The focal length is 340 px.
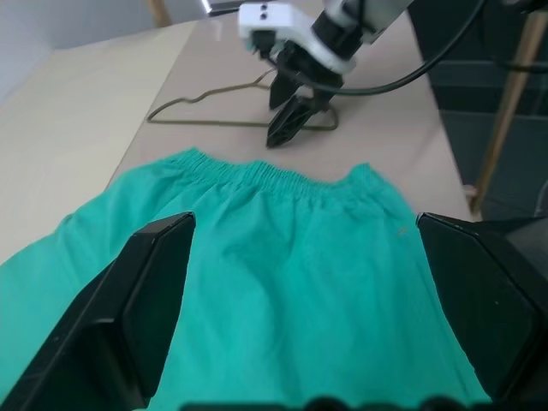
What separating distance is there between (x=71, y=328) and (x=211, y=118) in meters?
0.396

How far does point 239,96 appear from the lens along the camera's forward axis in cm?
44.5

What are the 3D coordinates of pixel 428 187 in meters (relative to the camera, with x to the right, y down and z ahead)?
(0.131, -0.015, 0.281)

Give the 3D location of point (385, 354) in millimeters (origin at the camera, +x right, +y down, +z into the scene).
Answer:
(69, 91, 204)

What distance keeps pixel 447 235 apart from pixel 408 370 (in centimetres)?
14.2

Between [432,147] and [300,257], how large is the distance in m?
0.163

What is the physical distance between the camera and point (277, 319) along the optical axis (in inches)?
9.06

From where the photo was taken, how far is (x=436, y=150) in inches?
11.99

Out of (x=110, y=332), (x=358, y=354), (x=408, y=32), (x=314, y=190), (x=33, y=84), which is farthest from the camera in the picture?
(x=33, y=84)

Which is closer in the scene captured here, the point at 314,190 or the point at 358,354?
the point at 358,354

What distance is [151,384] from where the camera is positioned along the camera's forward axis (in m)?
0.071

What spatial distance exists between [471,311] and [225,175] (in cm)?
27.9

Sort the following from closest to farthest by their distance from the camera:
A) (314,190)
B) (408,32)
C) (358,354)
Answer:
1. (358,354)
2. (314,190)
3. (408,32)

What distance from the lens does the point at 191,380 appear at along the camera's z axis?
22.0 cm

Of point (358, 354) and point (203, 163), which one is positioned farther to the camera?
point (203, 163)

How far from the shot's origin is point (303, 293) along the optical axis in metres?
0.242

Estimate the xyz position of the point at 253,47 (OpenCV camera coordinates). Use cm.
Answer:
(-1.8, -15.1, 31.9)

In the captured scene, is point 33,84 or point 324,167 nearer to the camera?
point 324,167

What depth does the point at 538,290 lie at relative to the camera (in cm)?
6.2

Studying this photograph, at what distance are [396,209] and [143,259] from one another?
0.228 m

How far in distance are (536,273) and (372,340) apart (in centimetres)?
16.2

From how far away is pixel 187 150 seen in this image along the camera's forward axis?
0.368 m

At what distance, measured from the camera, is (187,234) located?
3.83 inches
